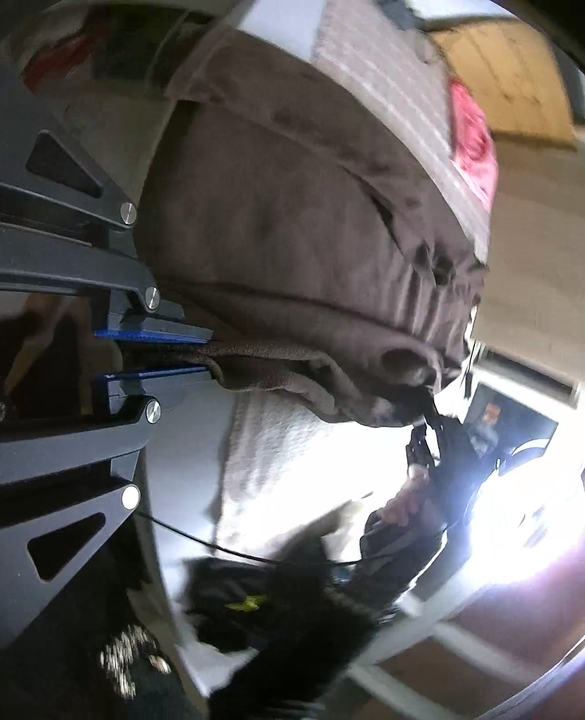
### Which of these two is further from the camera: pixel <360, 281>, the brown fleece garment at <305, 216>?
pixel <360, 281>

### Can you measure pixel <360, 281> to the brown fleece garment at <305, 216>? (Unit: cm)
8.4

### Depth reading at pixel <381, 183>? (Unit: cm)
18.9

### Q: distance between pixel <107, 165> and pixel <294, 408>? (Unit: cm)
21.8

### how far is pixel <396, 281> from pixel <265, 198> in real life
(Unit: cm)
17.0

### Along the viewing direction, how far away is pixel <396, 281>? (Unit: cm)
26.3

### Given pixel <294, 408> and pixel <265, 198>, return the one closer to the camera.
pixel <265, 198>

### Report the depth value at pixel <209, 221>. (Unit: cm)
14.3

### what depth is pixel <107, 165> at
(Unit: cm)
9.4

